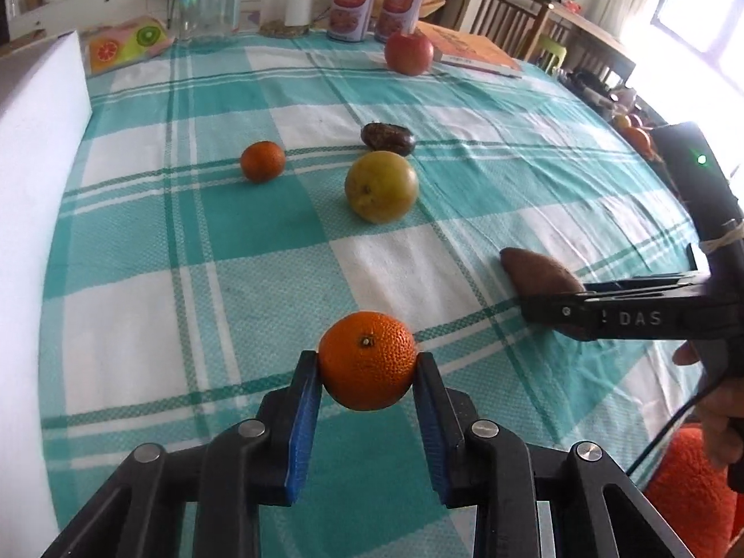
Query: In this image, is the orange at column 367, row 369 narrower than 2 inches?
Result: yes
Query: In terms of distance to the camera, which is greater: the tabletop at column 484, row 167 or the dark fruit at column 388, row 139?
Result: the tabletop
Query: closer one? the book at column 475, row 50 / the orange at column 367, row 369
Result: the orange
